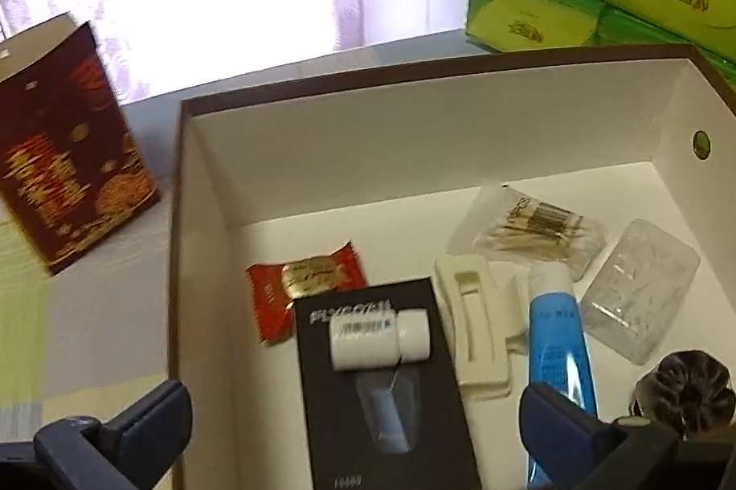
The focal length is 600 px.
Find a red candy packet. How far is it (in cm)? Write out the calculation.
Position in the image: (278, 283)
Endpoints: (253, 305), (365, 280)
Size in the image = √((365 − 253)² + (305 − 280)²) = 115 px
Real size ≈ 6.8 cm
Distance from the camera = focal length × real size / size in the image = 600 × 6.8 / 115 = 35.5 cm
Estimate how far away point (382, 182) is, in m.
0.399
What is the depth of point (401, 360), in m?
0.284
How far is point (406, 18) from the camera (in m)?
1.122
